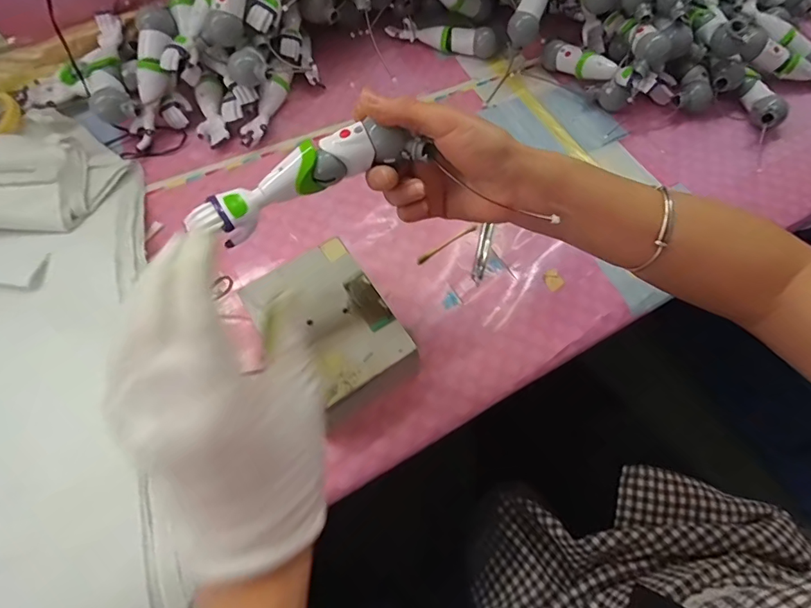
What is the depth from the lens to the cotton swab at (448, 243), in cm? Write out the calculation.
Edges: (417, 263), (476, 225)
True span across the view ≈ 6.9 cm
Apparent span = sqrt((476 - 417)^2 + (263 - 225)^2) = 70 px
Focal length ≈ 470 px
Distance from the camera = focal length * true span / apparent span = 470 * 6.9 / 70 = 46.3 cm
